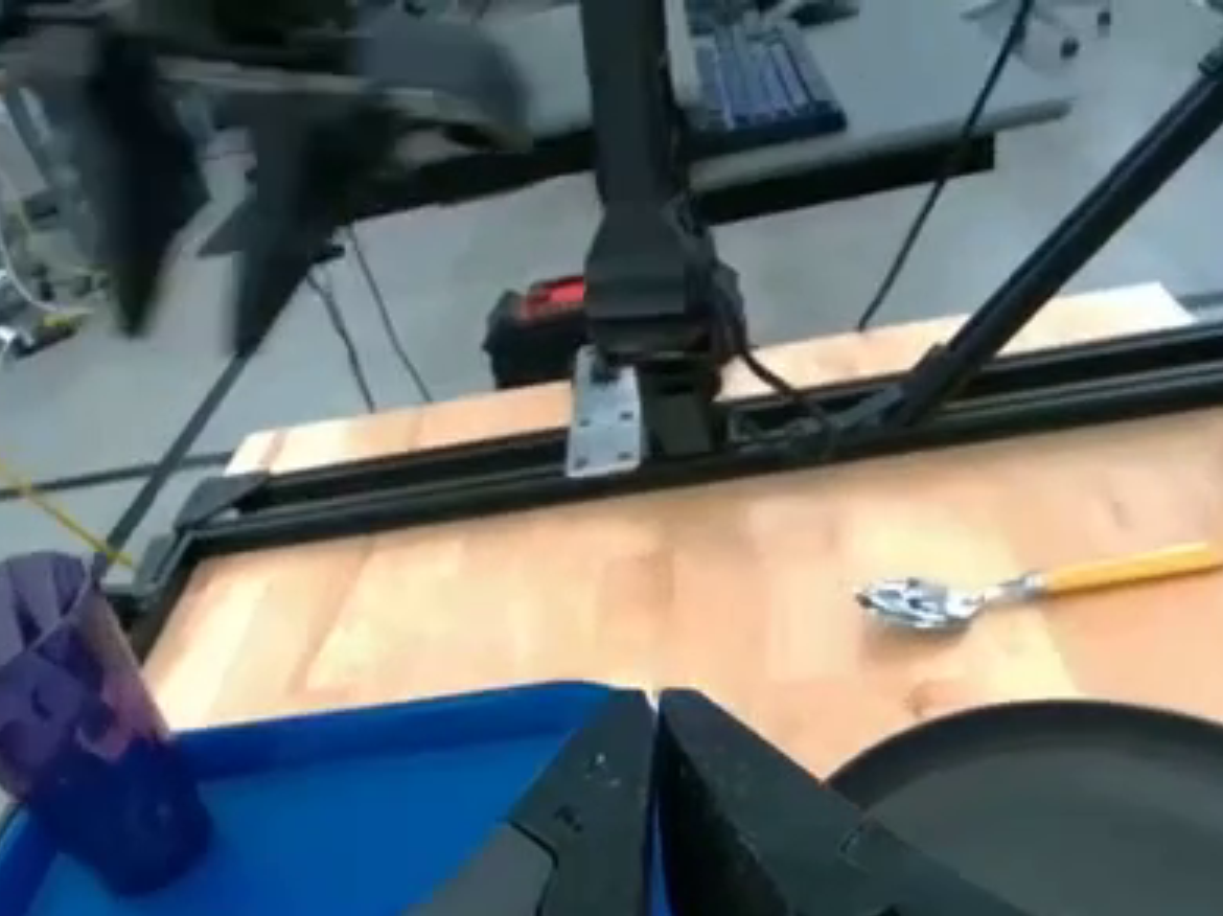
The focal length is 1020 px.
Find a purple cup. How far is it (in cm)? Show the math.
Location: (51, 679)
Edges: (5, 786), (133, 658)
Size in the image = √((133 - 5)² + (786 - 658)²) = 181 px
Physical size ≈ 7.7 cm
Distance from the camera = focal length × physical size / size in the image = 1020 × 7.7 / 181 = 43.4 cm
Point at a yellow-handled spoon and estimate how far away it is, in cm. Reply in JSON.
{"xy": [910, 600], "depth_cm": 53.3}
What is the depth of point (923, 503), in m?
0.615
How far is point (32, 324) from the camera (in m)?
4.143
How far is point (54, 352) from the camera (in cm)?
390.1
